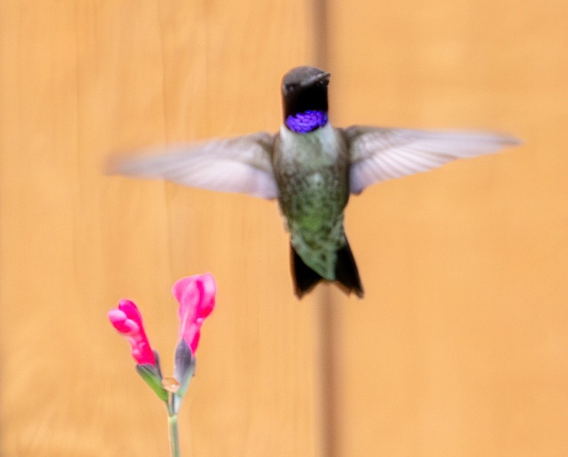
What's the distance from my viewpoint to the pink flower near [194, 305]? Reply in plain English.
I'd say 31.5 cm.
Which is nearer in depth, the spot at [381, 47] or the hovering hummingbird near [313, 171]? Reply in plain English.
Going with the hovering hummingbird near [313, 171].
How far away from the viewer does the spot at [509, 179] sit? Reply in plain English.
I'd say 40.4 cm.
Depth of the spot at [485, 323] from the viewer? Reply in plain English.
Estimated at 41.7 cm.
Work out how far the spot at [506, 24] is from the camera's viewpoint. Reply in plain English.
I'd estimate 38.4 cm.
